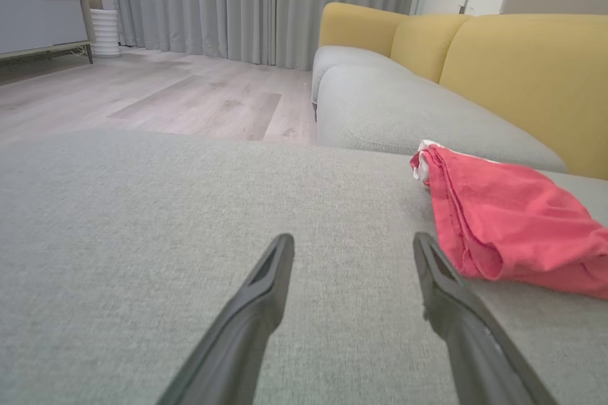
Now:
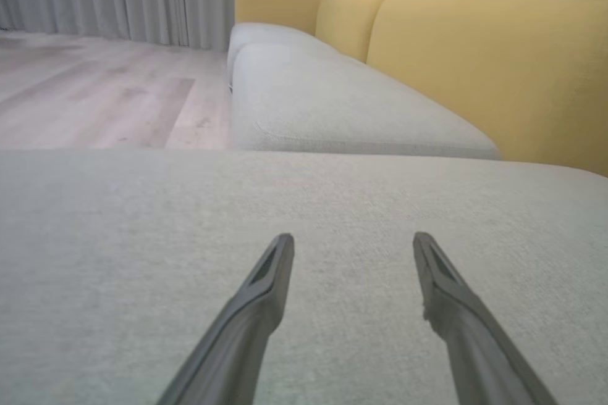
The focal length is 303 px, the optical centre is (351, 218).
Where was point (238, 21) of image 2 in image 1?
[321, 44]
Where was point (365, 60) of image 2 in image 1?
[438, 81]
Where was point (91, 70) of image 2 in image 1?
[198, 83]
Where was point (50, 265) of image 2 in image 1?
[261, 196]
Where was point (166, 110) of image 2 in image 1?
[258, 119]
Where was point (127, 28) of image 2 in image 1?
[226, 48]
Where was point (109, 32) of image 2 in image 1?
[211, 51]
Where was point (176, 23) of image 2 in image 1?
[266, 45]
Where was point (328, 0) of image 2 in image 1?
[405, 25]
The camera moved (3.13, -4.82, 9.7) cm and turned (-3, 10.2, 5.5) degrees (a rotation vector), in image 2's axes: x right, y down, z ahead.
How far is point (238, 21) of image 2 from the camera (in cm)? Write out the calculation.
Match in image 1: (321, 44)
Lens distortion: small
Corrected for the turn = (321, 44) rotated by (3, -10.2, -5.5) degrees = (244, 21)
Shift in x = 244 - 238 = 6 px, too small to triangulate
Depth by eye: about 229.2 cm
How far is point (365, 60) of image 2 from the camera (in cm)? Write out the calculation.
Match in image 1: (438, 81)
Lens distortion: small
Corrected for the turn = (438, 81) rotated by (3, -10.2, -5.5) degrees = (369, 61)
Shift in x = 369 - 365 = 4 px, too small to triangulate
Depth by eye: about 152.2 cm
